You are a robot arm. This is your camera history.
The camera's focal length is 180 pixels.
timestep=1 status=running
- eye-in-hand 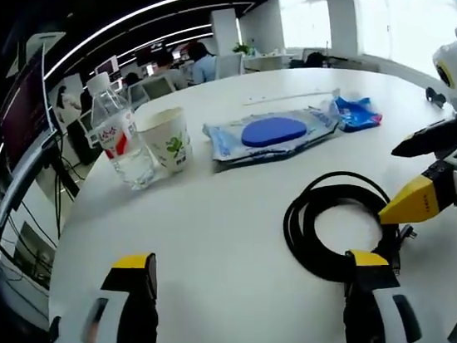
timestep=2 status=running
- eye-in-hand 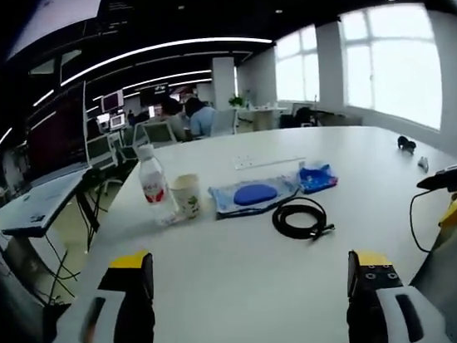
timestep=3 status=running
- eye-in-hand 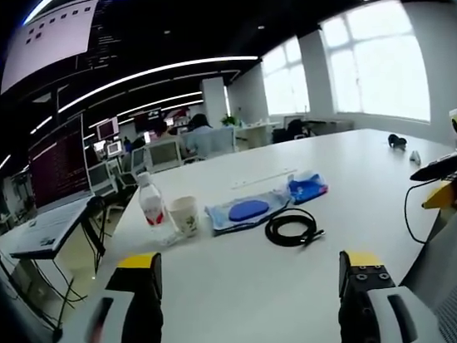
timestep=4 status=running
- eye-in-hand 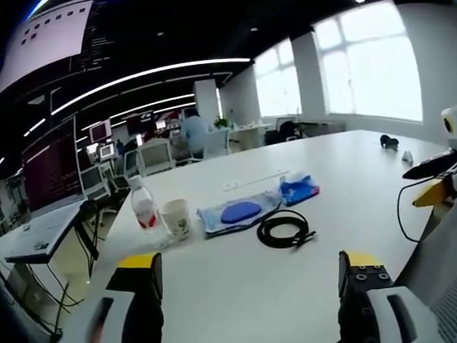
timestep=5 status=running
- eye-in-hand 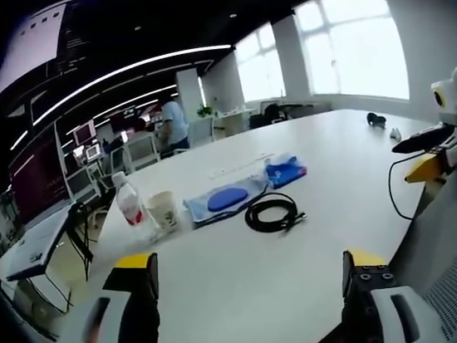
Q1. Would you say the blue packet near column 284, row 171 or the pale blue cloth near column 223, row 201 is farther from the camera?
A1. blue packet

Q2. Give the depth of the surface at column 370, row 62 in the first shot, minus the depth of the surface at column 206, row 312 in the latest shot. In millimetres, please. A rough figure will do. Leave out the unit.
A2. 1381

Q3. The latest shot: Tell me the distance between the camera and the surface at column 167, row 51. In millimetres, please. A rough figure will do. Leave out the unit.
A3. 3429

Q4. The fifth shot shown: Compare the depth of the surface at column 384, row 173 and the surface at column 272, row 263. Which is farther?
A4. surface at column 384, row 173

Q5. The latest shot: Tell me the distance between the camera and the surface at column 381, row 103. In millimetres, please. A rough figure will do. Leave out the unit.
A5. 1550

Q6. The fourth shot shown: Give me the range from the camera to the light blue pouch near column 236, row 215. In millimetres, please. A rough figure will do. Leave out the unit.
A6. 445

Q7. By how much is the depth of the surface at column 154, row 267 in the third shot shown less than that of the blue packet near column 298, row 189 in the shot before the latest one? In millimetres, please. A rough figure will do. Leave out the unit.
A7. 419

